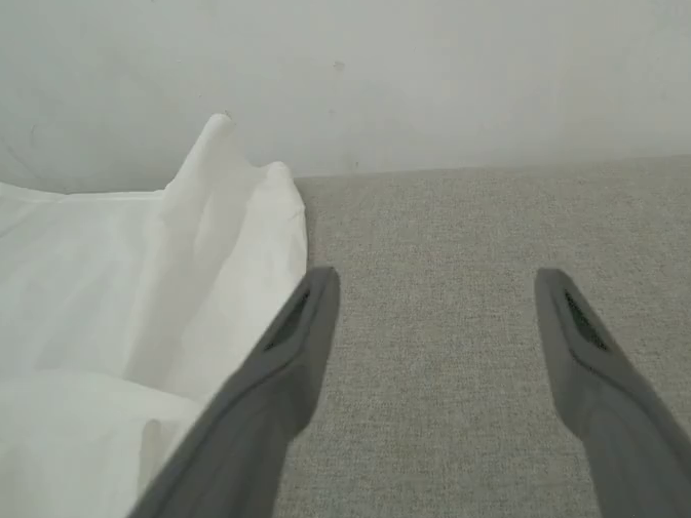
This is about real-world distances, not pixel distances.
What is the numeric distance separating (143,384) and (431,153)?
360 mm

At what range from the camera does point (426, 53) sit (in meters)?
0.45

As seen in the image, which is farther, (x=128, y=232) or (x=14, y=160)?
(x=14, y=160)

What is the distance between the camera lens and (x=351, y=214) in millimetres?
347

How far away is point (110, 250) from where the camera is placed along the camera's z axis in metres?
0.37

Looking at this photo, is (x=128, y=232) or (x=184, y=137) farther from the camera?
(x=184, y=137)

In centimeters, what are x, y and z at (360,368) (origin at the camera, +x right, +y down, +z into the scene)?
(0.8, 5.1, 24.3)

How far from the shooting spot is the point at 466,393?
222 mm

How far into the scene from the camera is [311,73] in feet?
1.59

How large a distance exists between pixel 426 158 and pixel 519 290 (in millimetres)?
293

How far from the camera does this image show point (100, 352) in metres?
0.29

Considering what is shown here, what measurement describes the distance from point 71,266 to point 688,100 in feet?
1.75

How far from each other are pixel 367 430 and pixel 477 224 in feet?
0.50

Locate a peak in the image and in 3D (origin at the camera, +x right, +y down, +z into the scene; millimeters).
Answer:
(220,136), at (-86, -85, 365)

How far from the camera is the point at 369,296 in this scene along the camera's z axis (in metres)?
0.28

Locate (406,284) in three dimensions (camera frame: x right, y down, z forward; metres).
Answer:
(0.033, 0.014, 0.280)

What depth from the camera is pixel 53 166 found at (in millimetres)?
621

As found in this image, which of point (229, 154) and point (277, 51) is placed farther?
point (277, 51)
